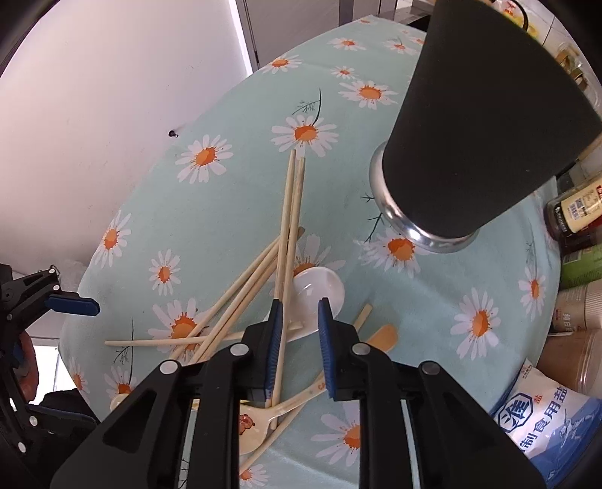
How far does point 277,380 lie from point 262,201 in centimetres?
13.6

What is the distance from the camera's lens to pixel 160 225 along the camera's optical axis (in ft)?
0.600

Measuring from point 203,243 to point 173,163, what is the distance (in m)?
0.103

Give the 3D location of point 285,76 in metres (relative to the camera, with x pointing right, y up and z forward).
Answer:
(-0.017, 0.219, 0.231)

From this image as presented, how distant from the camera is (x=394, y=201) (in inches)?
6.50

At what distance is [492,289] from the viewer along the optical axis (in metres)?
0.150

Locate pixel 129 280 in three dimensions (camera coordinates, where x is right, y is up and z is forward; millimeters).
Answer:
(-156, -29, 171)

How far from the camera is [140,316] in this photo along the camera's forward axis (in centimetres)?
16.1

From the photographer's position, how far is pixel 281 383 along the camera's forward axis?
14.4 cm

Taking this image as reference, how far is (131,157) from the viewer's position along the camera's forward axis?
1.031 meters

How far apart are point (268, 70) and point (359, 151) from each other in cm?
18.4

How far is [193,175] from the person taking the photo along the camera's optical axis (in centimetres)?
19.4

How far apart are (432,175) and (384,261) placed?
7.4 centimetres

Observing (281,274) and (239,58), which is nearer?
(281,274)

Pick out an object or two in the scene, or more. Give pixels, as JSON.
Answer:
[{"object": "black utensil holder", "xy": [485, 124]}, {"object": "white salt bag", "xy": [547, 421]}]

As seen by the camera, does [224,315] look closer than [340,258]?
Yes

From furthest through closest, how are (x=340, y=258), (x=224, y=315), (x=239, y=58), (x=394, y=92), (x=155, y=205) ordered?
(x=239, y=58)
(x=394, y=92)
(x=155, y=205)
(x=340, y=258)
(x=224, y=315)

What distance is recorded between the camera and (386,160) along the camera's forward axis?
0.161 m
